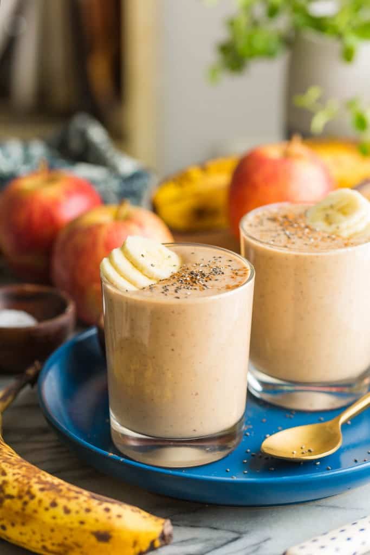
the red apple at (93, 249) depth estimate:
74.4 cm
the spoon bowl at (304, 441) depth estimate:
57.3 cm
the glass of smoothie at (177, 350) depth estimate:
53.6 cm
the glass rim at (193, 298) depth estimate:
52.6 cm
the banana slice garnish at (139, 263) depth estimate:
55.2 cm
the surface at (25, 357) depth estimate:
68.3 cm
